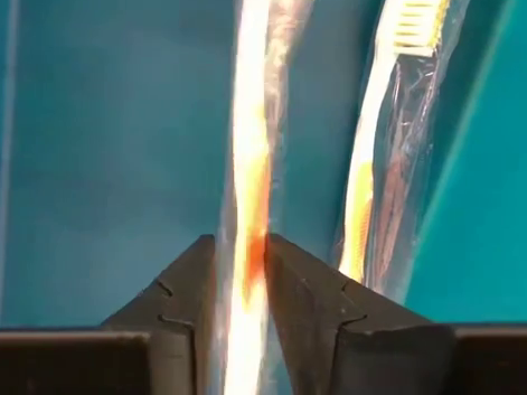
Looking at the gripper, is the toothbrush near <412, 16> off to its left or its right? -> right
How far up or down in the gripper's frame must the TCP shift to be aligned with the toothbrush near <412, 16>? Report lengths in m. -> 0.066 m up
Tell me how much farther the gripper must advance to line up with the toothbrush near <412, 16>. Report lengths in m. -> 0.022 m
